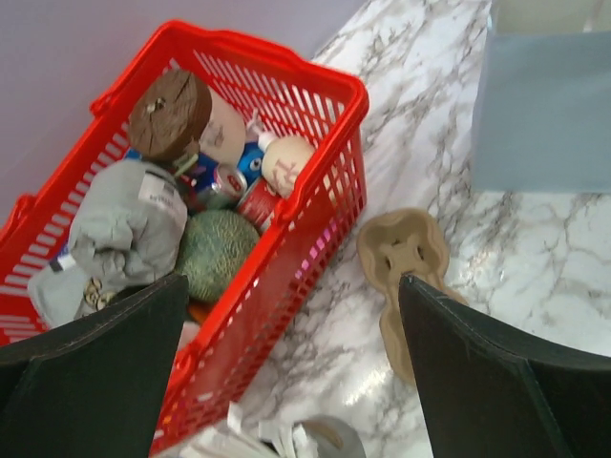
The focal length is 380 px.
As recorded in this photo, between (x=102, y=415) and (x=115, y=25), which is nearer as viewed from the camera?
(x=102, y=415)

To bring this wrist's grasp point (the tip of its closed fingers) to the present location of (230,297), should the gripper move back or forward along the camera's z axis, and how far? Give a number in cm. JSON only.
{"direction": "forward", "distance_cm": 17.6}

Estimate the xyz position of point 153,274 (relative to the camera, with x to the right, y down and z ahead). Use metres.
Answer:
(-0.175, 0.046, 0.420)

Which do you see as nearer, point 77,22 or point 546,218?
point 77,22

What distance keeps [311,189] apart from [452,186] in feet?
0.940

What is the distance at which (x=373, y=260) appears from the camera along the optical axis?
480mm

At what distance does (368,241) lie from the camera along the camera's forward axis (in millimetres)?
494

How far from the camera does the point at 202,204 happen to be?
1.633 ft

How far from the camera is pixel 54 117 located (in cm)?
48.0

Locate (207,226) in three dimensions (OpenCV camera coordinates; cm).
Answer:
(-12.3, -0.8, 45.7)

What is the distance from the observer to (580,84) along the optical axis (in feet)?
1.027

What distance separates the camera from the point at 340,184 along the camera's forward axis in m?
0.435

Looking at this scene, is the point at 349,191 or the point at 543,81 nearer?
the point at 543,81

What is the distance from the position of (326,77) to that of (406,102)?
28.5 centimetres

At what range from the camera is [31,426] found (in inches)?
2.59

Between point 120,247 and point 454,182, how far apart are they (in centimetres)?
44.2

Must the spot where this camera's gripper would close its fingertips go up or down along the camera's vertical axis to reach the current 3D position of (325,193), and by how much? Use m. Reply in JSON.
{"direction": "up", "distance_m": 0.062}

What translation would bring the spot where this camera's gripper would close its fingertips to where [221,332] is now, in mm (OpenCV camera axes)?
(-77, 77, 210)

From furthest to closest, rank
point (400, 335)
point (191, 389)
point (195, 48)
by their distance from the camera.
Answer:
1. point (195, 48)
2. point (400, 335)
3. point (191, 389)

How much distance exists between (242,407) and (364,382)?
180mm

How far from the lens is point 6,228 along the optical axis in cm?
44.2

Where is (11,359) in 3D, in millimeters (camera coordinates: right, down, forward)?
(-53, 23, 66)

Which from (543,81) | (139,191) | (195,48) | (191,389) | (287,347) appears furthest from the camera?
(287,347)

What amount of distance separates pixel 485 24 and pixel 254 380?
0.671 meters

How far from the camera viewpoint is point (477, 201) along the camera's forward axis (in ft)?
1.703

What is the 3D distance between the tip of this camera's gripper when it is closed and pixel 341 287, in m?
0.401

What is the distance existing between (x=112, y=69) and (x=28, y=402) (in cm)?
53.6
